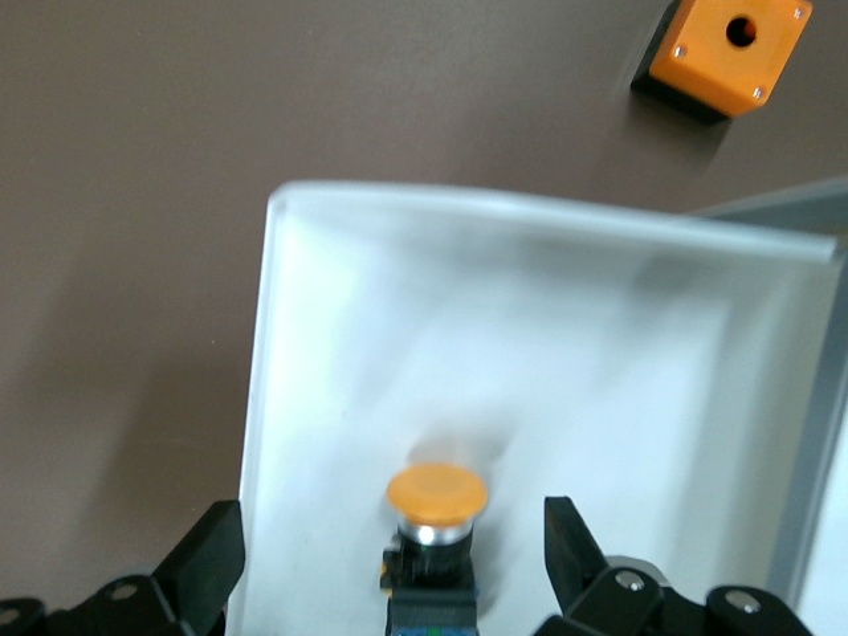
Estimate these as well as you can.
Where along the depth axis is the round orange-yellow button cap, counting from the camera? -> approx. 209 millimeters
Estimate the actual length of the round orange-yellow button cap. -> approx. 41 millimeters
